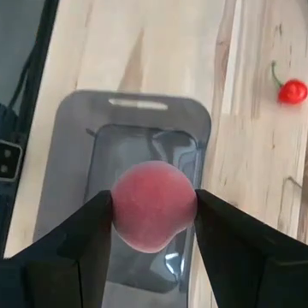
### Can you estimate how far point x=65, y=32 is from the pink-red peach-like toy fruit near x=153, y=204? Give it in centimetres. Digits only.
33.4

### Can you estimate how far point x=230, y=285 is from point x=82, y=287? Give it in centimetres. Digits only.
4.0

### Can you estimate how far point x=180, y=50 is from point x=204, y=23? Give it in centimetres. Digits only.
4.2

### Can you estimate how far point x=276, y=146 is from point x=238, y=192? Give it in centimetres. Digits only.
6.2

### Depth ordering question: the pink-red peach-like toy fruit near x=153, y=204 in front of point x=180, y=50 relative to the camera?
yes

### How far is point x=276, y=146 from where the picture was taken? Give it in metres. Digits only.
0.300

